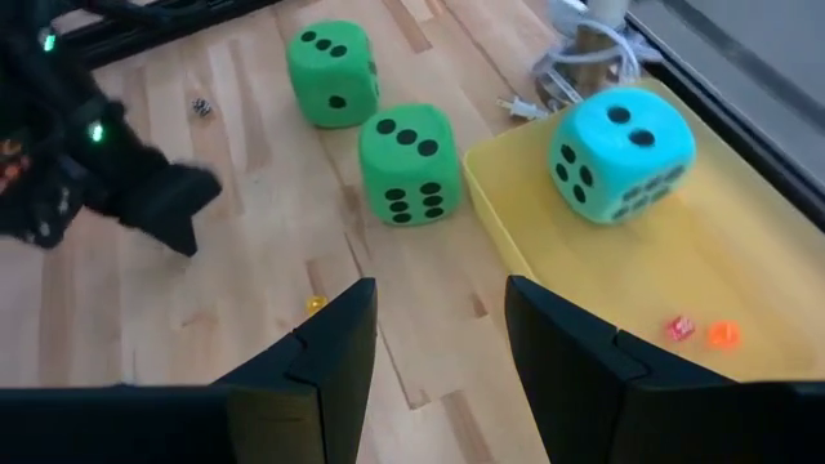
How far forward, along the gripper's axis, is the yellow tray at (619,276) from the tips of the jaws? 21.9 cm
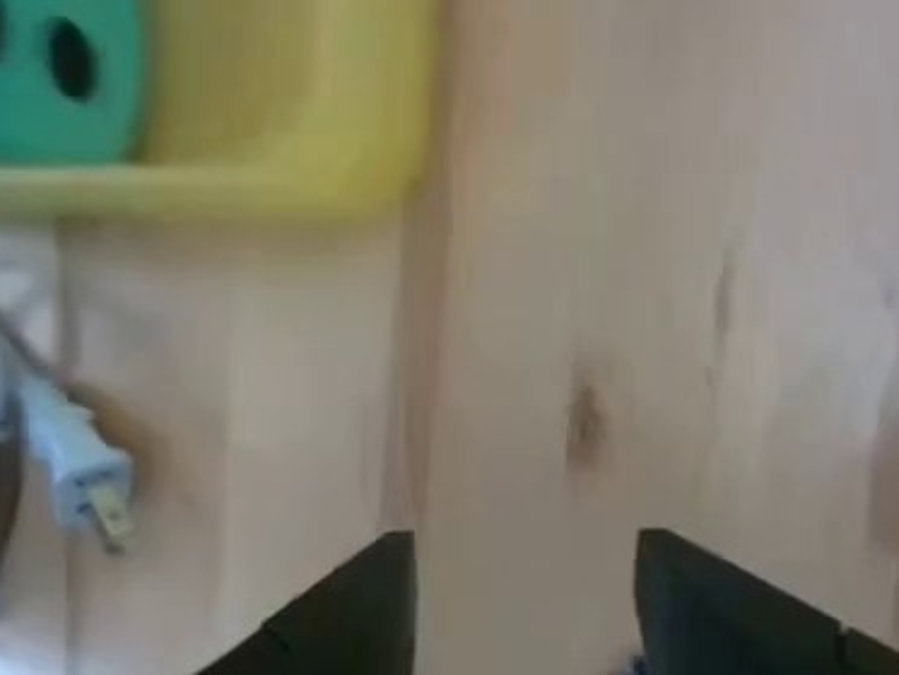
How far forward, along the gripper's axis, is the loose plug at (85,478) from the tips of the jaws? 7.9 cm
